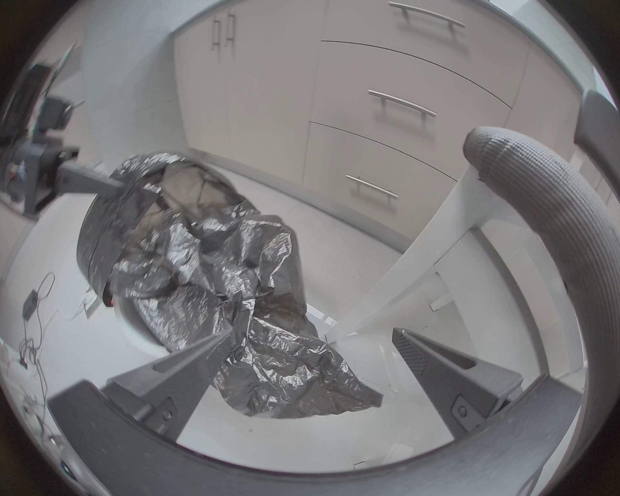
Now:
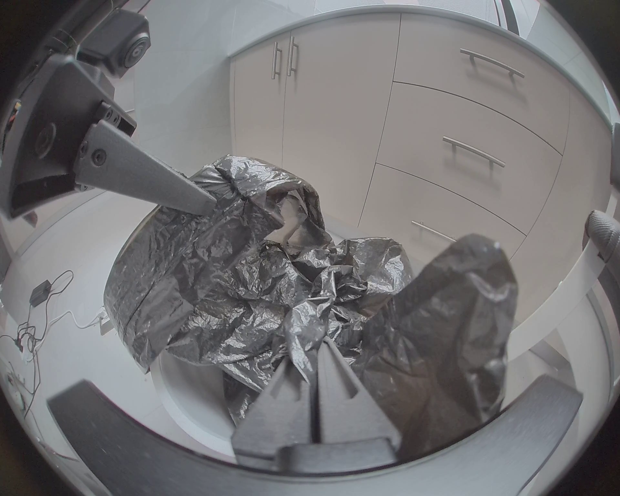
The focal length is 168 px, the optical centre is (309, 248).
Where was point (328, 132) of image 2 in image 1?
[266, 96]
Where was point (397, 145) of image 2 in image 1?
[328, 102]
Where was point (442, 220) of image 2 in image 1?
[377, 173]
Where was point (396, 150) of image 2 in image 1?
[328, 108]
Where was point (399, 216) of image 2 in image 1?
[337, 171]
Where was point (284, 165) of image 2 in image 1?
[231, 131]
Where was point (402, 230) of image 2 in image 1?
[341, 185]
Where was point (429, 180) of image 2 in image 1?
[361, 135]
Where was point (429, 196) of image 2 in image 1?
[362, 150]
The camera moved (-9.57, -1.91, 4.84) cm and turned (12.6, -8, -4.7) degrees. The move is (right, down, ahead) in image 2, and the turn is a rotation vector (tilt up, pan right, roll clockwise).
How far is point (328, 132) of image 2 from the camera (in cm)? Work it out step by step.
Same point in image 1: (266, 96)
Lens distortion: too large to triangulate
Estimated depth ≈ 45.7 cm
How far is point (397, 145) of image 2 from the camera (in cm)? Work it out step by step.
Same point in image 1: (328, 102)
Lens distortion: too large to triangulate
Estimated depth ≈ 35.8 cm
